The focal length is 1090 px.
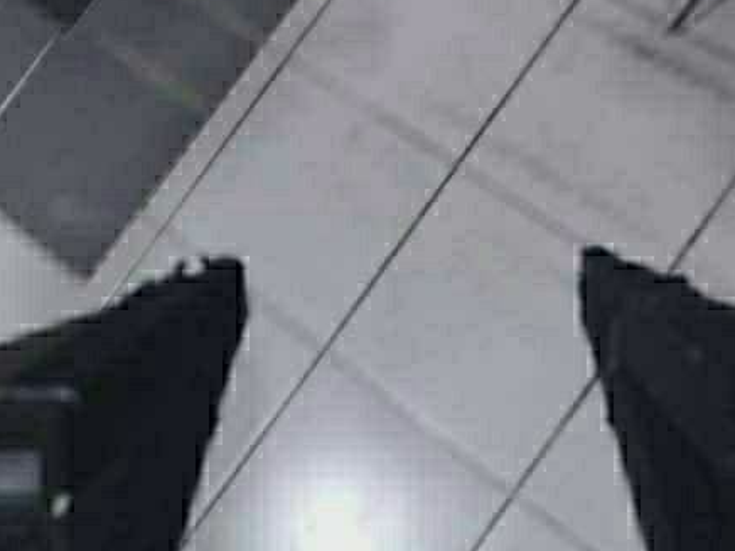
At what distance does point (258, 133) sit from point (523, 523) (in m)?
0.568

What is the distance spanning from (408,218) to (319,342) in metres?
0.179

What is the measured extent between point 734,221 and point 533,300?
0.774 feet

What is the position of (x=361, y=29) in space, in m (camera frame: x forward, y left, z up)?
(1.346, 0.008, 0.306)

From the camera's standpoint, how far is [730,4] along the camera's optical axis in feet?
3.966

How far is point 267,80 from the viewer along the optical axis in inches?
54.00

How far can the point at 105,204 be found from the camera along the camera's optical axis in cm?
141.0

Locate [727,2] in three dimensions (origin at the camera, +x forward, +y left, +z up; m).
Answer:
(1.211, -0.412, 0.314)

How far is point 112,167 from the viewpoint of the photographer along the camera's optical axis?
1417 mm

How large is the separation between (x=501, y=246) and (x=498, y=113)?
0.529 ft

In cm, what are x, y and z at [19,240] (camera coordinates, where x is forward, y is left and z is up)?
(144.1, 44.9, 4.7)

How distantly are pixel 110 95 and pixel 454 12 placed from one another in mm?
466

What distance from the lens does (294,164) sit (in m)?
1.338

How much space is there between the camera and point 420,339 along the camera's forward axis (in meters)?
1.245

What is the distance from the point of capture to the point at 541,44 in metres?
1.270

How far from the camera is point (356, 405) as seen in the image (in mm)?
1253

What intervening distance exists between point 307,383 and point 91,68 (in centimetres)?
53.0

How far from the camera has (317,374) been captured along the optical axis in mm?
1273
